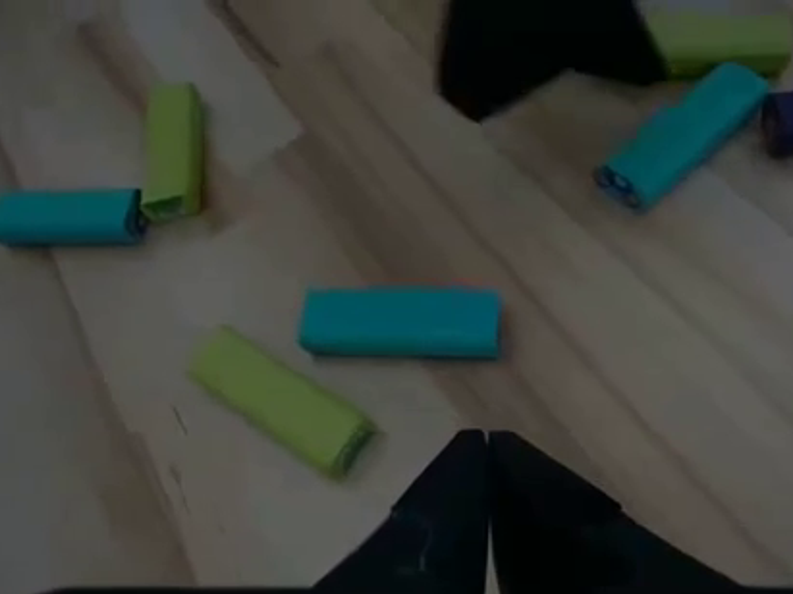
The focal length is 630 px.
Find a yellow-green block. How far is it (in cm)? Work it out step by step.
Location: (280, 398)
Endpoints: (259, 430), (298, 372)
Apparent size = √((298 - 259)² + (430 - 372)²) = 70 px
Physical size ≈ 2.5 cm
Depth = focal length · physical size / apparent size = 630 · 2.5 / 70 = 22.5 cm
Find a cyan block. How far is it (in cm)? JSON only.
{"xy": [398, 321], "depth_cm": 23.4}
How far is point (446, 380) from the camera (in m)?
0.23
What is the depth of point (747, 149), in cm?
25.7
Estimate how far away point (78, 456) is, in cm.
24.8
